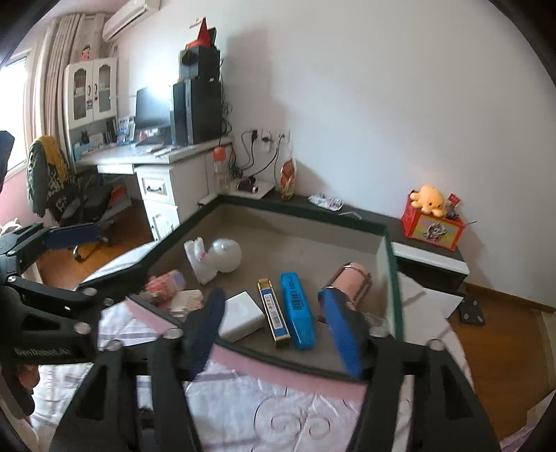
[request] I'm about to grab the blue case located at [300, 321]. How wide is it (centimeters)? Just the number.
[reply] 2.7
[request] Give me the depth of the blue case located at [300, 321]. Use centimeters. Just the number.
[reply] 20.0
